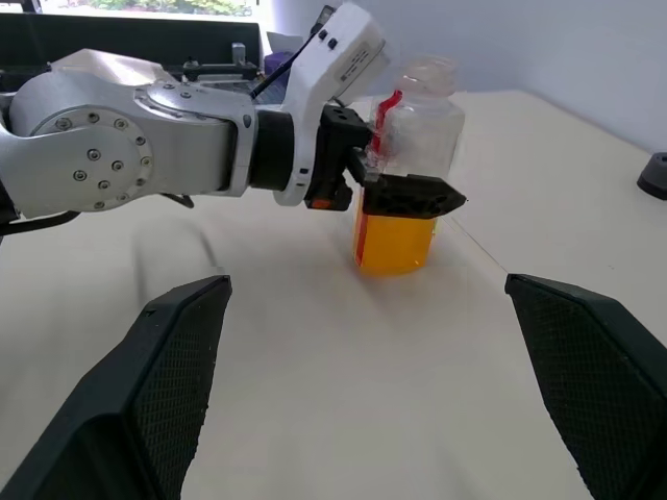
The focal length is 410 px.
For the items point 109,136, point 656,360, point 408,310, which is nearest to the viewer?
point 656,360

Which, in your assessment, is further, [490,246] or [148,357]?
[490,246]

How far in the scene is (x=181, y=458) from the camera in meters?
0.072

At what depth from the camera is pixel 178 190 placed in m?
0.235

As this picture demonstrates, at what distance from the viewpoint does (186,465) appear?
74 mm

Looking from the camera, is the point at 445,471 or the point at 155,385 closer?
the point at 155,385

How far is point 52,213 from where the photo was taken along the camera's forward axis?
0.202 metres

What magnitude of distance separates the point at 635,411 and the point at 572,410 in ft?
0.052

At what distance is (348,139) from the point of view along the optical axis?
0.829 feet

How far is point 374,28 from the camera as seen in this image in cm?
21.5

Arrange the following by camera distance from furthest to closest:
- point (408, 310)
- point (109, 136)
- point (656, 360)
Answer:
point (408, 310)
point (109, 136)
point (656, 360)

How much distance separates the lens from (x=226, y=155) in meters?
0.236

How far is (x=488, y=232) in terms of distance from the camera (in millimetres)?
384

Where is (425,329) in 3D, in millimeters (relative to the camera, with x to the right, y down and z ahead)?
(70, 54, 282)

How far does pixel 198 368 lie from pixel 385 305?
8.97 inches

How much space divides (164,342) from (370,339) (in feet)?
0.711

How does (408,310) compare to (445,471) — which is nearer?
(445,471)

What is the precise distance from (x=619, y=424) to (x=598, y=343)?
0.51 inches

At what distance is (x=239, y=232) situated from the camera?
0.350 meters

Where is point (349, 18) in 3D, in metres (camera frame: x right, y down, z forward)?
(0.014, -0.127, 0.221)

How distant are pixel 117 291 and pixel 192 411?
24.8cm

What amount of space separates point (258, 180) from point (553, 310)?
200mm

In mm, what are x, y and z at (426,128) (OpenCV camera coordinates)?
(64, -76, 254)
